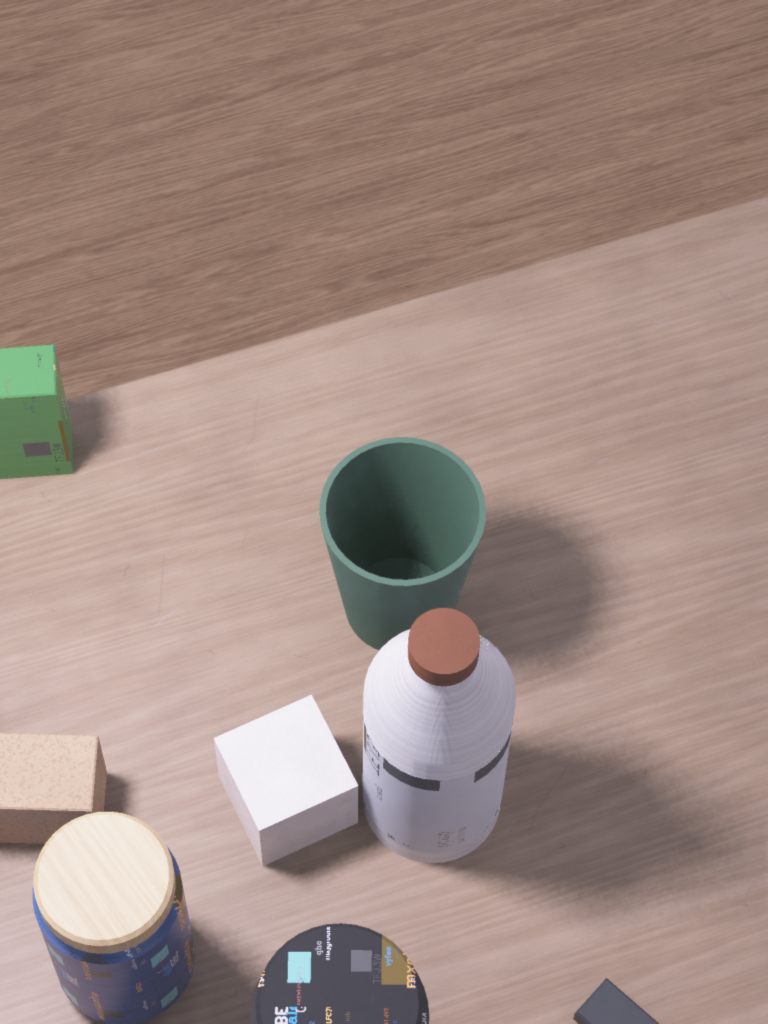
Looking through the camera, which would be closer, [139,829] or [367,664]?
[139,829]

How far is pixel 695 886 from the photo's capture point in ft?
3.893

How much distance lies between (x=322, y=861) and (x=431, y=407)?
0.252 m

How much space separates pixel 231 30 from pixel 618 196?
41.5 centimetres

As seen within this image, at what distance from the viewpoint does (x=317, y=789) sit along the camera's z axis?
3.784 feet

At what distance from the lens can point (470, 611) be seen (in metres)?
1.250

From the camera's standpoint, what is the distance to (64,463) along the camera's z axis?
4.169ft

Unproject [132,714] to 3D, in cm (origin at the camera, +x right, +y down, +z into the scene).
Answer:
(-12.2, 9.9, 122.3)

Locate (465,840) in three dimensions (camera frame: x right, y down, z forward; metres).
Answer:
(0.038, 0.153, 1.172)

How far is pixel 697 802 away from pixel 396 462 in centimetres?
21.8

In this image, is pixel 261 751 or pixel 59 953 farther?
pixel 261 751

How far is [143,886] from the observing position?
41.65 inches

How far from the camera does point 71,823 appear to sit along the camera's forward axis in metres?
1.071

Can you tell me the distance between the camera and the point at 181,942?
1.104 meters

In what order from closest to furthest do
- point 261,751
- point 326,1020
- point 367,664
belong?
1. point 326,1020
2. point 261,751
3. point 367,664

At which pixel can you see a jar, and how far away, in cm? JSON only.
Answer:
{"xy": [114, 917], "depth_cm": 105.2}

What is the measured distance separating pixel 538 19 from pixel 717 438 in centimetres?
124.3

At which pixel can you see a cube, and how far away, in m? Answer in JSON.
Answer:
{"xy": [287, 780], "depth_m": 1.155}

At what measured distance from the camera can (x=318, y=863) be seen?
1190 millimetres
